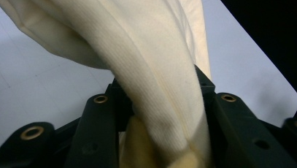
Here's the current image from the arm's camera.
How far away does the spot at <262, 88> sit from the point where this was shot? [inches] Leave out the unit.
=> 14
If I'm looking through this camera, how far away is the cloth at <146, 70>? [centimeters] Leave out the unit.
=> 6
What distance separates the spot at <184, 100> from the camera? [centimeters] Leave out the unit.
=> 7
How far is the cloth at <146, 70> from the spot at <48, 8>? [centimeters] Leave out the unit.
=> 5
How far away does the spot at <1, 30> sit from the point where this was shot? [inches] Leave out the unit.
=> 8
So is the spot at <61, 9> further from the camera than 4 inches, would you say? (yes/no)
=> no
